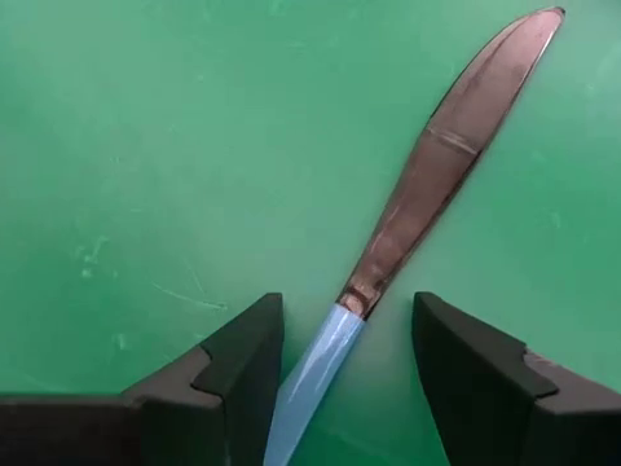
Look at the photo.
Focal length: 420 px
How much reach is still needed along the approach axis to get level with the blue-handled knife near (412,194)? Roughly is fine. About 7 mm.
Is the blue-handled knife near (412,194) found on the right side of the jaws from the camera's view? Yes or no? Yes.
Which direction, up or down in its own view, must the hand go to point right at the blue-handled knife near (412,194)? Up.
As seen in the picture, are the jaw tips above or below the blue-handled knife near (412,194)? Below.
